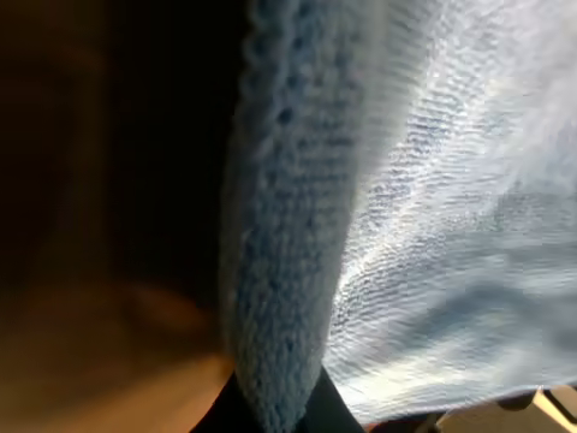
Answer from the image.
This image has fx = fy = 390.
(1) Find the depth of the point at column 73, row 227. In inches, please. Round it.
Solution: ~3 inches
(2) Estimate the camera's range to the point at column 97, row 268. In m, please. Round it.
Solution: ~0.08 metres
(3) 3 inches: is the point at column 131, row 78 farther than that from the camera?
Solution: no
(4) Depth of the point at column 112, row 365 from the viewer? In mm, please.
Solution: ~85 millimetres
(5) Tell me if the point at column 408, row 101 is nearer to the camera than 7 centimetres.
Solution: no
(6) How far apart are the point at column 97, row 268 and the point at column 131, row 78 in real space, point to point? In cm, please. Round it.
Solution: ~4 centimetres
